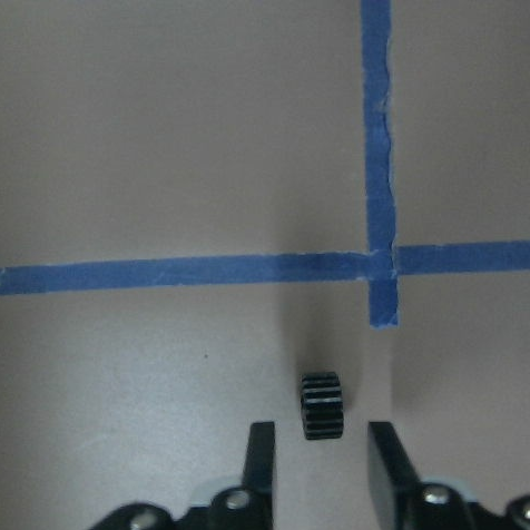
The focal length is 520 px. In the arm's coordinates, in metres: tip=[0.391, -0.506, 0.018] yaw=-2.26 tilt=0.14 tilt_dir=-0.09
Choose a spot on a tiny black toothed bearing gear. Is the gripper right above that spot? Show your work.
Tiny black toothed bearing gear: at (323, 403)
Going straight down, the gripper lands at: (321, 443)
Error right in the picture ≈ 0.001 m
Error up in the picture ≈ 0.013 m
Picture right, in the arm's axes = (cos(yaw), sin(yaw)) = (cos(-2.26), sin(-2.26)) = (-0.636, -0.772)
Picture up, in the arm's axes = (-sin(yaw), cos(yaw)) = (0.772, -0.636)
Move = error right × picture right + error up × picture up = 0.001 × (-0.636, -0.772) + 0.013 × (0.772, -0.636) = (0.009, -0.009) m
Goal = tip + move = (0.391, -0.506) + (0.009, -0.009) = (0.400, -0.515) m
Distance to move = √(0.009² + (-0.009)²) = 0.013 m
Lined up (within 0.02 m)? 0.013 < 0.02, so yes
